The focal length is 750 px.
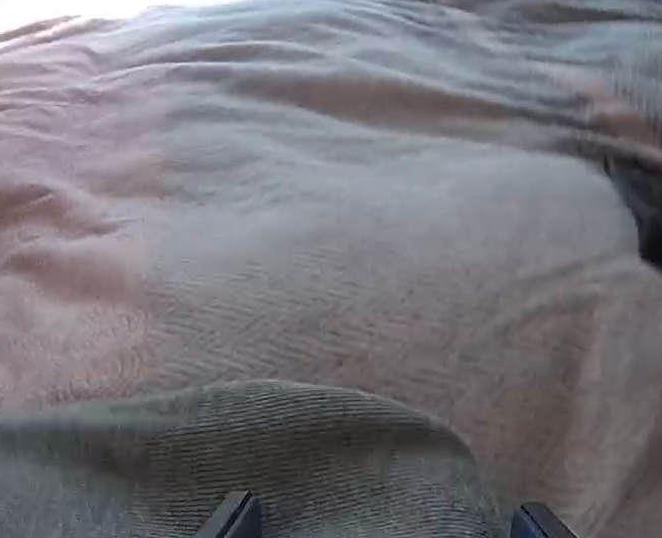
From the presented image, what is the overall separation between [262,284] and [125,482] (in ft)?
0.426

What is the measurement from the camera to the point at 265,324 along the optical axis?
256 millimetres

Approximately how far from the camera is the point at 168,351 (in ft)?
0.832

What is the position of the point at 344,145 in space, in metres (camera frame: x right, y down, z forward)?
(0.007, -0.069, 0.414)

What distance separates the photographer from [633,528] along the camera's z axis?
17.6cm

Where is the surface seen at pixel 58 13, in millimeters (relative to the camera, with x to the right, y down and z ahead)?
(-356, -336, 894)

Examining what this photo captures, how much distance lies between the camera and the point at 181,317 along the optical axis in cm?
27.4

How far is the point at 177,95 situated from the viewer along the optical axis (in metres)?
0.533

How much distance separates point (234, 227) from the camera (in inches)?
13.49

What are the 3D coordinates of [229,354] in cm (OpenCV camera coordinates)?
(-3.4, 2.8, 24.5)

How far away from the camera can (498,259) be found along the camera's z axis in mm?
277

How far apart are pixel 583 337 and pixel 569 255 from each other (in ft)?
0.162

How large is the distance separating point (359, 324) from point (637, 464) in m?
0.101

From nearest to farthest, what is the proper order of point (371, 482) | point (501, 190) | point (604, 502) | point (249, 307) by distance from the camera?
1. point (371, 482)
2. point (604, 502)
3. point (249, 307)
4. point (501, 190)

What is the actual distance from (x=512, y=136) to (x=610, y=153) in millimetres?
55

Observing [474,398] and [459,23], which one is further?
[459,23]

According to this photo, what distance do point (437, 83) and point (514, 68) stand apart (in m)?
0.079

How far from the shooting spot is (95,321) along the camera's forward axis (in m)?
0.289

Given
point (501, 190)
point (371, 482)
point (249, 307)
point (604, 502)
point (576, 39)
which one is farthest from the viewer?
point (576, 39)

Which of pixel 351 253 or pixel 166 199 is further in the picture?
pixel 166 199

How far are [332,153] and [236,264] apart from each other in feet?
0.414

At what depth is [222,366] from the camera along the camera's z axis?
0.239 m

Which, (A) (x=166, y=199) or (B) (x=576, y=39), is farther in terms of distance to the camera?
(B) (x=576, y=39)
